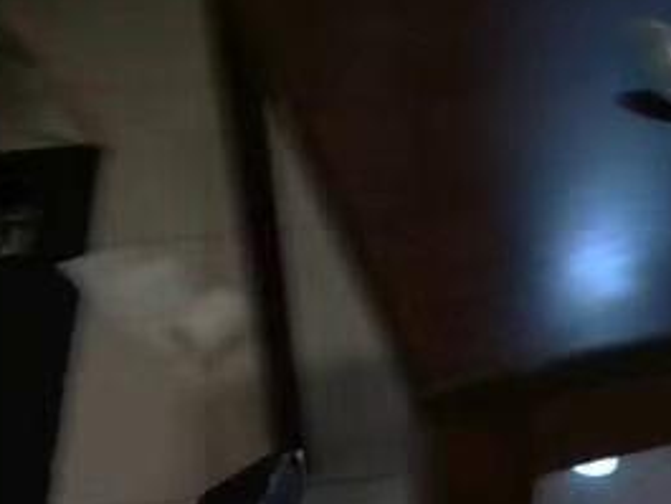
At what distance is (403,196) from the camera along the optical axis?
0.410m

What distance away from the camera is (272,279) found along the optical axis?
1011 mm

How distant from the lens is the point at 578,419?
0.338 m

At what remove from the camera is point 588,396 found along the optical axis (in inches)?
13.08

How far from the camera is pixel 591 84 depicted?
469mm

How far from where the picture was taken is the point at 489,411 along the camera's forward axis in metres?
0.329

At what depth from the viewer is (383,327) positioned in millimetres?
359

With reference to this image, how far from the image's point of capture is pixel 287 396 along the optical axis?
110.0cm
